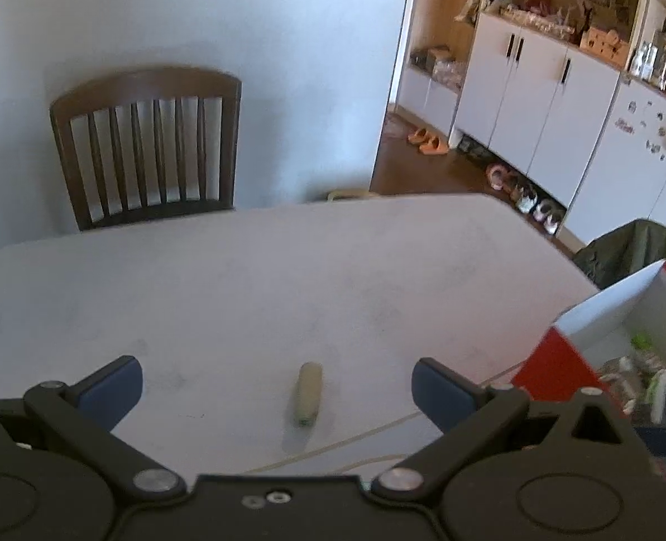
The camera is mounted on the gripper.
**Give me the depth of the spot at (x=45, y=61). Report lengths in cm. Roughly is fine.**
about 72 cm

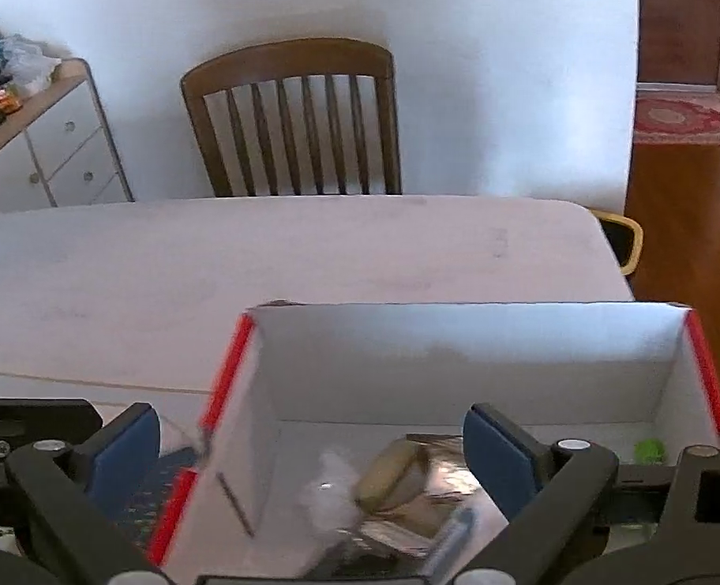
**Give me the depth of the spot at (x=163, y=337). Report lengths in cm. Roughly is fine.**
about 52 cm

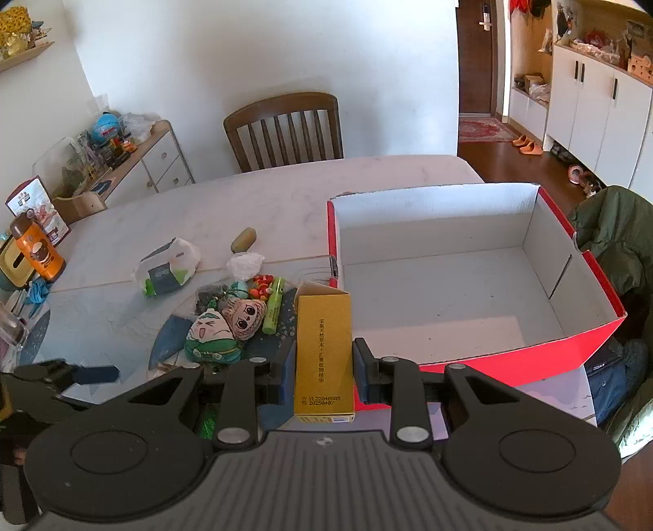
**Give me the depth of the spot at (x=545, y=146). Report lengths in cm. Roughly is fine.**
about 191 cm

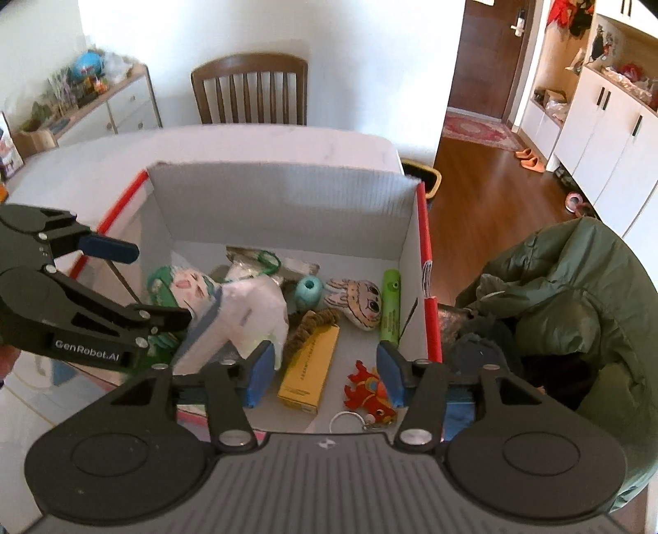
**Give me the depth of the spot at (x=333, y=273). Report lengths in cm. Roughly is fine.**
about 32 cm

